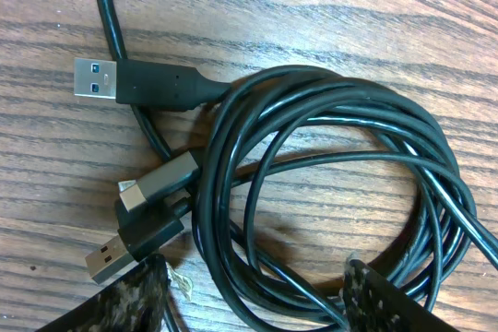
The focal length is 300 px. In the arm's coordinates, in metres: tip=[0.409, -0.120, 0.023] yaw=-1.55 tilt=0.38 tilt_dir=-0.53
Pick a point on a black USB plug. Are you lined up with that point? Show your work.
Black USB plug: pixel (168, 87)
Where the gripper would land: (245, 246)
Gap right in the picture ≈ -0.027 m
Gap up in the picture ≈ 0.059 m
Picture right, in the arm's axes = (cos(yaw), sin(yaw)) = (cos(-1.55), sin(-1.55)) = (0.021, -1.000)
Picture up, in the arm's axes = (-sin(yaw), cos(yaw)) = (1.000, 0.021)
Move = gap right · picture right + gap up · picture up = -0.027 · (0.021, -1.000) + 0.059 · (1.000, 0.021) = (0.058, 0.028) m
Target = tip + move = (0.409, -0.120) + (0.058, 0.028) = (0.467, -0.092) m
Length of the move = √(0.058² + 0.028²) = 0.064 m
Lined up (within 0.02 m)? 0.064 ≥ 0.02, so no
